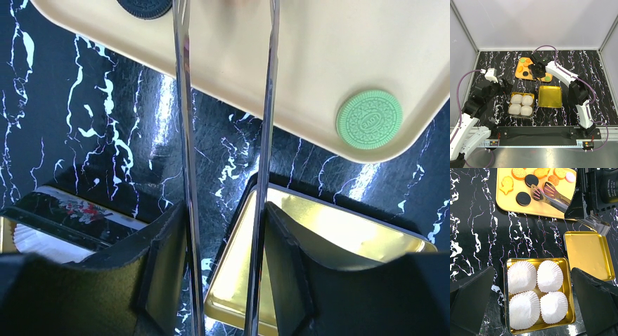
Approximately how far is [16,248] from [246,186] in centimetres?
23.9

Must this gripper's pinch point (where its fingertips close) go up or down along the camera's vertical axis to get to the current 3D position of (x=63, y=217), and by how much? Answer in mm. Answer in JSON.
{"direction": "down", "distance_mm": 22}

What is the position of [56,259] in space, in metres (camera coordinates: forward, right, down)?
(0.289, -0.182, 0.094)

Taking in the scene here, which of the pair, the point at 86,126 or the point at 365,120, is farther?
the point at 86,126

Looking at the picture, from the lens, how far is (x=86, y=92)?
22.8cm

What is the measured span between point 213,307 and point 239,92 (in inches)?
9.20

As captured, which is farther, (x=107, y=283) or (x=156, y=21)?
(x=156, y=21)

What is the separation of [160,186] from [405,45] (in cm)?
22.1

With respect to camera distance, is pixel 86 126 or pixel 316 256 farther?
pixel 86 126

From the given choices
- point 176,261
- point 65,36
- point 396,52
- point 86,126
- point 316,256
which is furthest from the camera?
point 86,126

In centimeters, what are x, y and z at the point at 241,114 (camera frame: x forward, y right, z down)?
(22.2, 1.1, -4.6)

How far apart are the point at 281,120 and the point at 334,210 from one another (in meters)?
0.098

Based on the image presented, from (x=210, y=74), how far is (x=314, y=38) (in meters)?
0.077

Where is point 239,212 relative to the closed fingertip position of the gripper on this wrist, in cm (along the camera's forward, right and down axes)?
(10.9, 1.3, 1.9)

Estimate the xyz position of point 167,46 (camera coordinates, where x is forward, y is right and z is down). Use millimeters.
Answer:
(204, -45, -93)

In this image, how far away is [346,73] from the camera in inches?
7.79

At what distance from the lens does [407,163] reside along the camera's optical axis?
222 millimetres

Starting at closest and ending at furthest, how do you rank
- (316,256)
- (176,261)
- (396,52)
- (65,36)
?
1. (316,256)
2. (176,261)
3. (396,52)
4. (65,36)

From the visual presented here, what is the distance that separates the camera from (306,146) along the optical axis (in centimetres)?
22.6

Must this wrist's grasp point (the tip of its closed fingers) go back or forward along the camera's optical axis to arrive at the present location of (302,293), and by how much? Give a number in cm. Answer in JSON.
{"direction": "back", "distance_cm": 7.7}

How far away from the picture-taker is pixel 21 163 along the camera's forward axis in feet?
0.865

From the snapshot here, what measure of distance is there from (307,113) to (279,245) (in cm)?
13.8

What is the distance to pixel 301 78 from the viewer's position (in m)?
0.203

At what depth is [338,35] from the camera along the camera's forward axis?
189mm

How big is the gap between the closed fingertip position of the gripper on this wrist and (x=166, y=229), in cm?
5.1

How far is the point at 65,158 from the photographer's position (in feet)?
0.840

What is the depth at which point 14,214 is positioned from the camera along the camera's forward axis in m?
0.225
